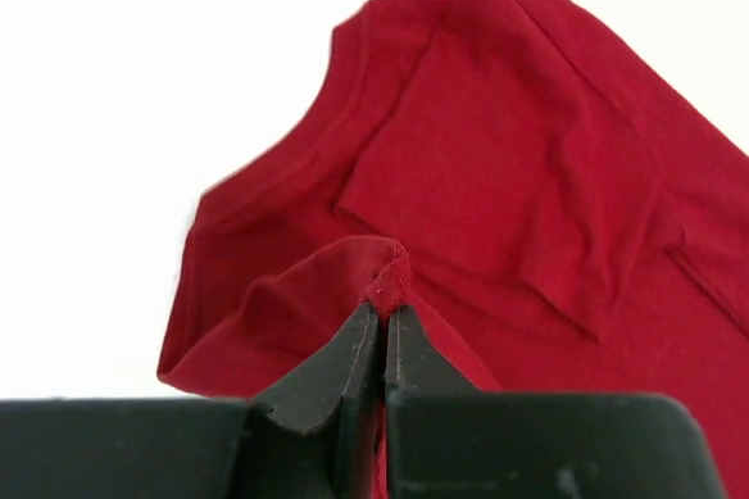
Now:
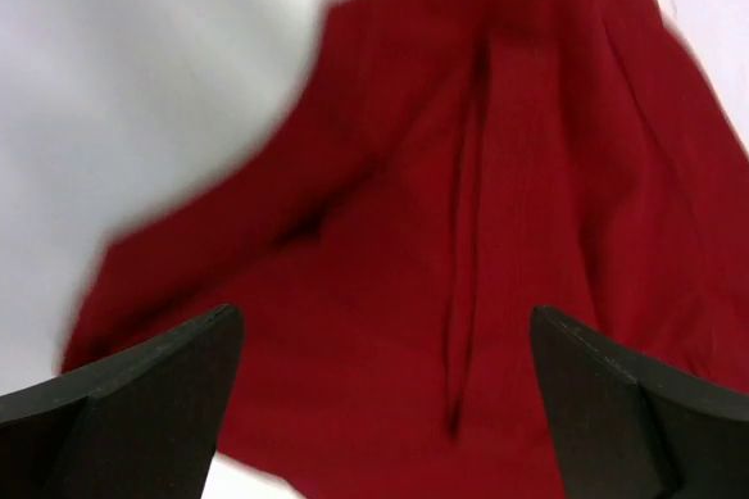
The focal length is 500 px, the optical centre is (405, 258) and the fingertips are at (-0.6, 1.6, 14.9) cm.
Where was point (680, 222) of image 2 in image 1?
[628, 141]
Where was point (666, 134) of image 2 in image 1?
[595, 76]
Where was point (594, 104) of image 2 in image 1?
[530, 60]
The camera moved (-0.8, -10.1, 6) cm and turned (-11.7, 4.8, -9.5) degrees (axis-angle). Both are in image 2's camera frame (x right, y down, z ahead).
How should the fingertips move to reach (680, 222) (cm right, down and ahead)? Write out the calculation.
Same point in image 1: (628, 141)
Lens distortion: small
With the camera's turn undone = (628, 141) rotated by (11.7, -4.8, 9.5) degrees = (617, 71)
Shift in y = 71 - 222 = -151 px
Pixels from centre = 71 - 258 = -187 px
Depth = (focal length × move down - pixels from centre × move ahead) / shift = (500 × (-10.1) - (-187) × 6) / (-151) = (-5050 - (-1122)) / (-151) = -3928 / (-151) = 26.0 cm
Right of the camera = (x - centre x) × depth / focal length = (680 - 405) × 26.0 / 500 = 14.3 cm
Down from the camera = (y - centre y) × depth / focal length = (222 - 258) × 26.0 / 500 = -1.9 cm
From the fingertips = (right, down, depth) - fingertips = (14.3, -1.9, 26.0) - (-0.6, 1.6, 14.9) = (14.9, -3.5, 11.1) cm
Between the fingers? no
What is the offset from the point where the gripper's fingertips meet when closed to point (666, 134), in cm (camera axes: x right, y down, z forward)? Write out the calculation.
Same point in image 1: (595, 76)
Lens distortion: small
With the camera's turn undone = (595, 76) rotated by (11.7, -4.8, 9.5) degrees = (601, -8)
Shift in y = -8 - 134 = -142 px
Pixels from centre = -8 - 258 = -266 px
Depth = (focal length × move down - pixels from centre × move ahead) / shift = (500 × (-10.1) - (-266) × 6) / (-142) = (-5050 - (-1596)) / (-142) = -3454 / (-142) = 24.3 cm
Right of the camera = (x - centre x) × depth / focal length = (666 - 405) × 24.3 / 500 = 12.7 cm
Down from the camera = (y - centre y) × depth / focal length = (134 - 258) × 24.3 / 500 = -6.0 cm
From the fingertips = (right, down, depth) - fingertips = (12.7, -6.0, 24.3) - (-0.6, 1.6, 14.9) = (13.3, -7.6, 9.4) cm
Between the fingers? no
